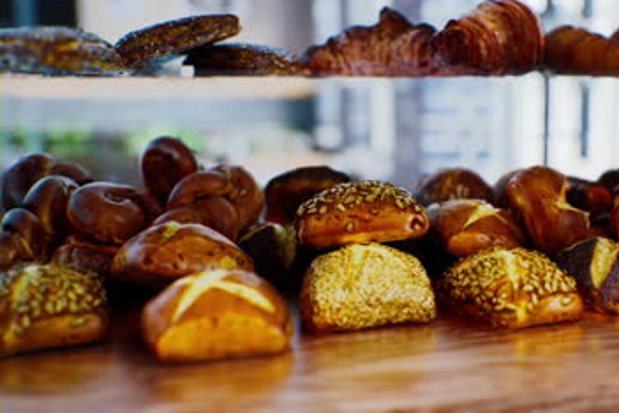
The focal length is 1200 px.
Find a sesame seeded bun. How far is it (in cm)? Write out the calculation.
Location: (512, 288)
Endpoints: (443, 279), (581, 299)
Apparent size = sqrt((581 - 443)**2 + (299 - 279)**2) = 139 px
True size ~ 9.6 cm
Depth = focal length * true size / apparent size = 1200 * 9.6 / 139 = 82.9 cm
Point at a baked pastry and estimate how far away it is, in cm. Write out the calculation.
Location: (217, 318)
Endpoints: (141, 322), (290, 315)
Apparent size = sqrt((290 - 141)**2 + (322 - 315)**2) = 149 px
True size ~ 9.4 cm
Depth = focal length * true size / apparent size = 1200 * 9.4 / 149 = 75.7 cm
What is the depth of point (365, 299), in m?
0.82
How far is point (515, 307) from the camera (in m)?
0.82
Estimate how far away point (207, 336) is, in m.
0.75
